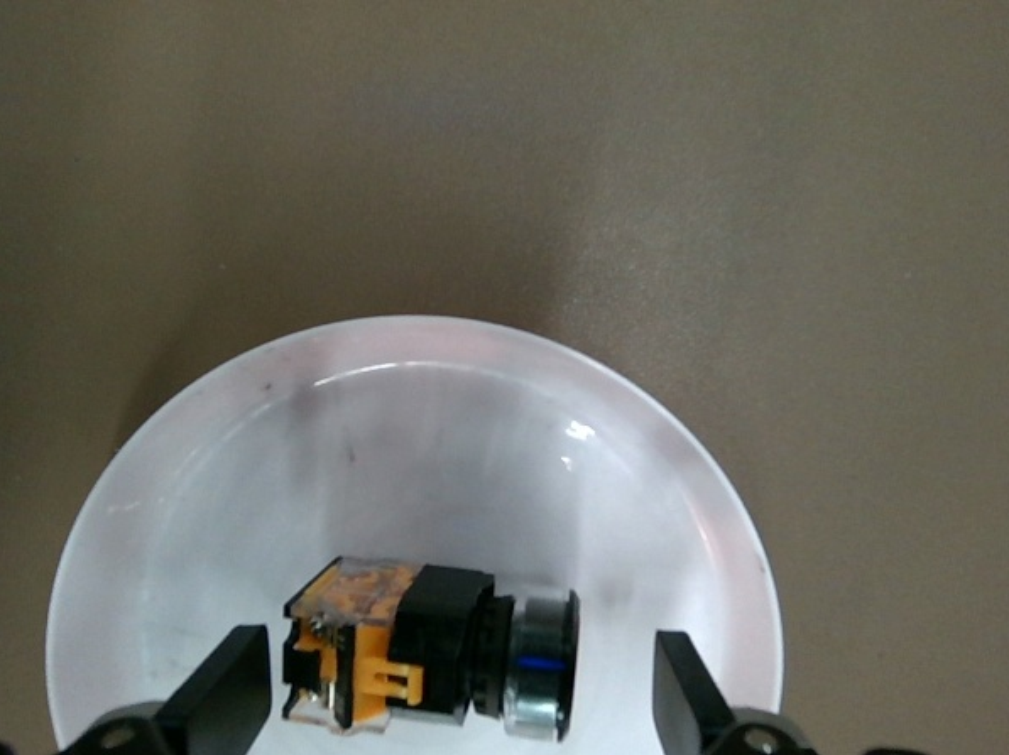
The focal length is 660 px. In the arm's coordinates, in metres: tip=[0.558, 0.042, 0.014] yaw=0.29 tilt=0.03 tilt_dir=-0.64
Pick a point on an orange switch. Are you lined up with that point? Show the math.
Orange switch: pixel (430, 666)
Where the gripper would land: (468, 645)
Gap right in the image ≈ -0.008 m
Gap up in the image ≈ 0.005 m, after correcting for the viewing angle (in raw pixels, the point is below the landing spot)
Image right, in the arm's axes = (cos(yaw), sin(yaw)) = (cos(0.29), sin(0.29)) = (0.958, 0.286)
Image up, in the arm's axes = (-sin(yaw), cos(yaw)) = (-0.286, 0.958)
Move = gap right × image right + gap up × image up = -0.008 × (0.958, 0.286) + 0.005 × (-0.286, 0.958) = (-0.009, 0.003) m
Target = tip + move = (0.558, 0.042) + (-0.009, 0.003) = (0.549, 0.045) m
Distance to move = √((-0.009)² + 0.003²) = 0.009 m
Lined up (within 0.02 m)? 0.009 < 0.02, so yes
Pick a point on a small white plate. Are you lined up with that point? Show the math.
Small white plate: pixel (406, 421)
Where the gripper would land: (468, 645)
Gap right in the image ≈ -0.015 m
Gap up in the image ≈ 0.055 m
Image right, in the arm's axes = (cos(yaw), sin(yaw)) = (cos(0.29), sin(0.29)) = (0.958, 0.286)
Image up, in the arm's axes = (-sin(yaw), cos(yaw)) = (-0.286, 0.958)
Move = gap right × image right + gap up × image up = -0.015 × (0.958, 0.286) + 0.055 × (-0.286, 0.958) = (-0.030, 0.048) m
Target = tip + move = (0.558, 0.042) + (-0.030, 0.048) = (0.528, 0.090) m
Distance to move = √((-0.030)² + 0.048²) = 0.057 m
Lined up (within 0.02 m)? 0.057 ≥ 0.02, so no
